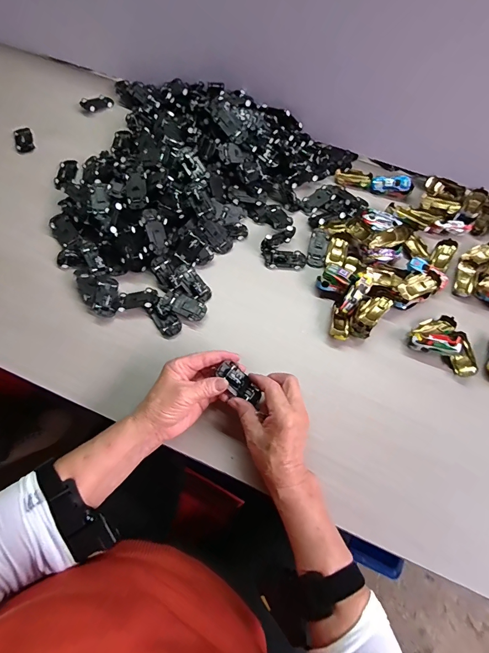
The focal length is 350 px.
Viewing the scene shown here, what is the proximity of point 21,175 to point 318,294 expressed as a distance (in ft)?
1.765

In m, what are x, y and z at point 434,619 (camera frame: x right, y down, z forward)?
(0.524, 0.807, 0.967)

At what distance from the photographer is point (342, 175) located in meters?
0.631

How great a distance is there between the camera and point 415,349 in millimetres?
494

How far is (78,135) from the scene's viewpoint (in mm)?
648

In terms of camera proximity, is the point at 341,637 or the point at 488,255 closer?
the point at 341,637

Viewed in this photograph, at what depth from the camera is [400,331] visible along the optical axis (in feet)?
1.671

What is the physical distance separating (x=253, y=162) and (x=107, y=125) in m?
0.311

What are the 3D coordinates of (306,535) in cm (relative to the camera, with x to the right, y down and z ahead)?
(6.2, 21.0, 35.3)

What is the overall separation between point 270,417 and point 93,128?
2.077 ft

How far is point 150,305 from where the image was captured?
49.8 cm

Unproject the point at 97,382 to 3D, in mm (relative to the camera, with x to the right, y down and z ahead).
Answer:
(-199, 75, 475)

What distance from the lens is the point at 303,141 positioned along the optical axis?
62.9 cm

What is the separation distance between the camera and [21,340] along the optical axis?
1.635 ft

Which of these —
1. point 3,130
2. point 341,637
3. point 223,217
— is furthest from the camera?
point 3,130

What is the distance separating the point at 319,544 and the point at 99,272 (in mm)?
451

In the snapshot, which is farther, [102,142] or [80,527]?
[102,142]

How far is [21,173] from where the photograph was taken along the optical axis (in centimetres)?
59.9

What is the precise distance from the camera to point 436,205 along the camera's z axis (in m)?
0.593

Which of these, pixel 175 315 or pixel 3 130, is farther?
pixel 3 130

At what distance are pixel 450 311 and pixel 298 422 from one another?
32.4cm

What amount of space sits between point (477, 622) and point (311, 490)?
1.025 meters

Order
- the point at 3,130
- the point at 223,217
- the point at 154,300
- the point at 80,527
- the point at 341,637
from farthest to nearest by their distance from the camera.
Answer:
1. the point at 3,130
2. the point at 223,217
3. the point at 154,300
4. the point at 80,527
5. the point at 341,637
